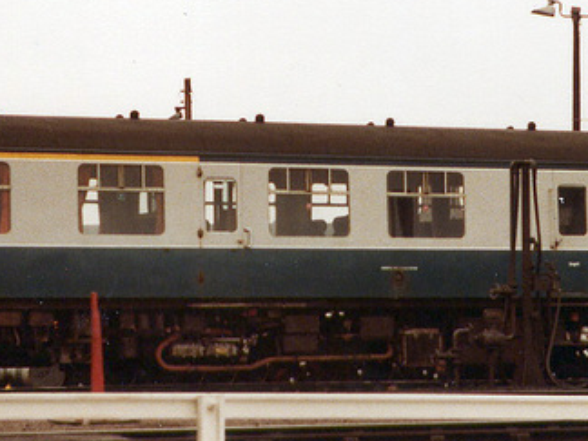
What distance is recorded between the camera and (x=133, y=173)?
16.1m

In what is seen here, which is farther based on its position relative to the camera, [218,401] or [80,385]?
[80,385]

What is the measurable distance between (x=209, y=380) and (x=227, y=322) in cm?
86

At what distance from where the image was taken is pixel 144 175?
637 inches

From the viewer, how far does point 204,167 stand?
53.8 ft

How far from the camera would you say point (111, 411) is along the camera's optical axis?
6.77 metres

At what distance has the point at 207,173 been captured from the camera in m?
16.4

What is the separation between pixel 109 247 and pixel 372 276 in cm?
347

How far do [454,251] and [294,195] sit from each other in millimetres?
2287

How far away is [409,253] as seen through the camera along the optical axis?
55.8ft

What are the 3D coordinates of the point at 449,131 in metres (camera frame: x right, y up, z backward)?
(2.10, 1.20, -17.66)

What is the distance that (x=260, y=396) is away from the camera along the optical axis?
7026mm

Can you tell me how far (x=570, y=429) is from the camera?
484 inches

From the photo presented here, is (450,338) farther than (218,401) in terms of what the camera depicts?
Yes

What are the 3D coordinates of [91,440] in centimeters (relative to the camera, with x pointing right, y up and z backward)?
(-165, -179, -1039)

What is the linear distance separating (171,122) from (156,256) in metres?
1.76

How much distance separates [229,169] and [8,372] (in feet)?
12.9

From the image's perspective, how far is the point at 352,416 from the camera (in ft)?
23.1

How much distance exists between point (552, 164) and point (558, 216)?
0.72m

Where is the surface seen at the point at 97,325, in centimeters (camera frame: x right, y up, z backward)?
(-224, -120, -1456)
